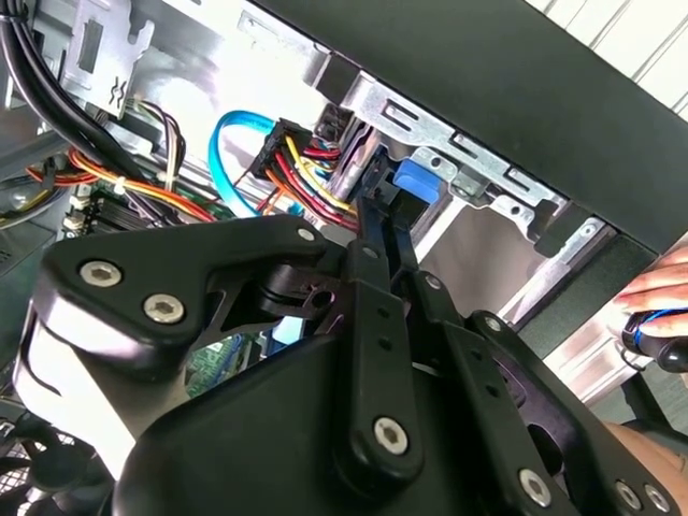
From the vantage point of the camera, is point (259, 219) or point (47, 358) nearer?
point (47, 358)

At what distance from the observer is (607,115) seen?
12.3cm

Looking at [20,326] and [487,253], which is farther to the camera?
[20,326]

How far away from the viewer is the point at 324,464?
62 millimetres

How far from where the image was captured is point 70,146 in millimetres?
258

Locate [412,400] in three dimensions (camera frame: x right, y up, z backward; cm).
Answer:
(1.2, -2.5, -7.2)

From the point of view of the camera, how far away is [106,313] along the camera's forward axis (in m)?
0.065

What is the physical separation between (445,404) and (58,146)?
0.878ft

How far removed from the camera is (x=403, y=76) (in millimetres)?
120

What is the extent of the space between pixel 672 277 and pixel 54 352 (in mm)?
398

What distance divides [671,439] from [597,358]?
0.329 meters

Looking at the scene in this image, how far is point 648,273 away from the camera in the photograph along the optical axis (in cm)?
34.2

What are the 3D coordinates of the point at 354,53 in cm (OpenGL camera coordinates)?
(0.3, 5.6, -11.7)

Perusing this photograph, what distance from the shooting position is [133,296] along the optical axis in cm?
7.0

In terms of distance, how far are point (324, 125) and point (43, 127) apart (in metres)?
0.160

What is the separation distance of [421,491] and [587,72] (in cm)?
11.6

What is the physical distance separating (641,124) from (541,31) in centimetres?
4.2

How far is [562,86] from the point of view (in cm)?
11.9

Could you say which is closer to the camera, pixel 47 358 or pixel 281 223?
pixel 47 358

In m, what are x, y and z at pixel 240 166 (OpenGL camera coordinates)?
(-0.076, 0.066, -0.313)

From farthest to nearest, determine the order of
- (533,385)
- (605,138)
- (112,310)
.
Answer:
1. (605,138)
2. (533,385)
3. (112,310)

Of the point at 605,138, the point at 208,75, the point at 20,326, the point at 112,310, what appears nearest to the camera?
the point at 112,310

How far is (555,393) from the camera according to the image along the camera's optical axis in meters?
0.097
